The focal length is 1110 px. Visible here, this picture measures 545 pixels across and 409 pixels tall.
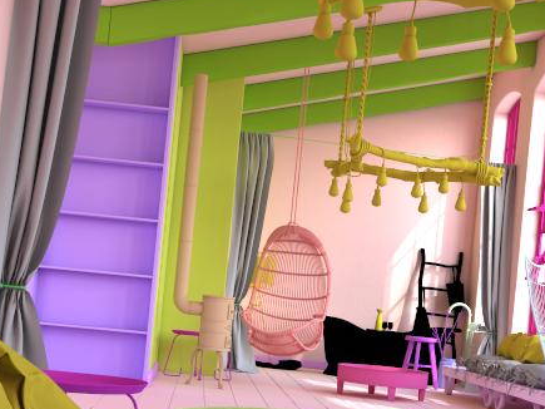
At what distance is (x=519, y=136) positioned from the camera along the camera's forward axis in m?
13.3

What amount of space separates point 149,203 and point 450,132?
260 inches

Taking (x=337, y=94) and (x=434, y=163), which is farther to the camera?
(x=337, y=94)

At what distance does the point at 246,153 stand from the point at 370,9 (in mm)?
3371

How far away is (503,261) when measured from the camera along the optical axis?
42.7 feet

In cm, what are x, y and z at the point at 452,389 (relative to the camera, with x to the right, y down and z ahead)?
(215, 220, 1307)

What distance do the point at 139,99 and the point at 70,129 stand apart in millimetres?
4838

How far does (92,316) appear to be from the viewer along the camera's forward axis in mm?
9444

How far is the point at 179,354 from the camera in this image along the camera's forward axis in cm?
1140

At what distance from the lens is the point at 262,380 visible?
1146 cm

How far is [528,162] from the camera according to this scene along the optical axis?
12.9 metres

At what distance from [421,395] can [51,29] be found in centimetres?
688

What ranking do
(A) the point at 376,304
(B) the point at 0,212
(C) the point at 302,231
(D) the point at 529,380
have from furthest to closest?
1. (A) the point at 376,304
2. (C) the point at 302,231
3. (D) the point at 529,380
4. (B) the point at 0,212

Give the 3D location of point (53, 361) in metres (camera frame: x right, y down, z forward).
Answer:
(-1.87, 1.34, 9.39)

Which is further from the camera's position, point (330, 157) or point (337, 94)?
point (330, 157)

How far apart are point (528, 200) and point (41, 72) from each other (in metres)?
8.97

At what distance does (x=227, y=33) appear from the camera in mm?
10136

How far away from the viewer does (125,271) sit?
950 cm

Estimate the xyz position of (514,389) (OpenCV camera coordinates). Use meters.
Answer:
(2.09, 1.60, 9.49)

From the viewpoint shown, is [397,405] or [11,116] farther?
[397,405]

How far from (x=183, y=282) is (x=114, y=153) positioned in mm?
1342

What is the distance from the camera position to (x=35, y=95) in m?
4.76

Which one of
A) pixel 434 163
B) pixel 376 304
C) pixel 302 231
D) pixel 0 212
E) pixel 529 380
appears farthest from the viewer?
pixel 376 304
